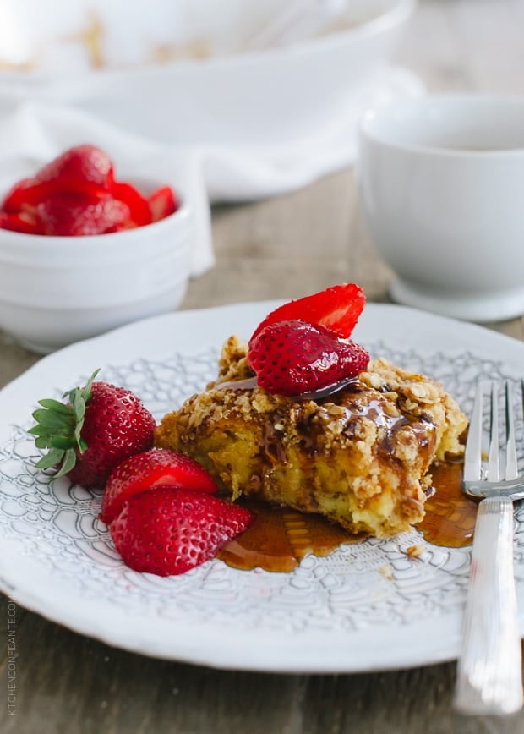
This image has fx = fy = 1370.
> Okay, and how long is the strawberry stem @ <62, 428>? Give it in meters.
0.035 m
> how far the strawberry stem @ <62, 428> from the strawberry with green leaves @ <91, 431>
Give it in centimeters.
0.9 cm
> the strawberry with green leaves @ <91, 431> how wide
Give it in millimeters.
30 mm
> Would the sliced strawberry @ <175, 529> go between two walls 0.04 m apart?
Yes
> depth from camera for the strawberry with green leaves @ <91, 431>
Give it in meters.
0.414 m
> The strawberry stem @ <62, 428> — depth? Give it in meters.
0.411 m
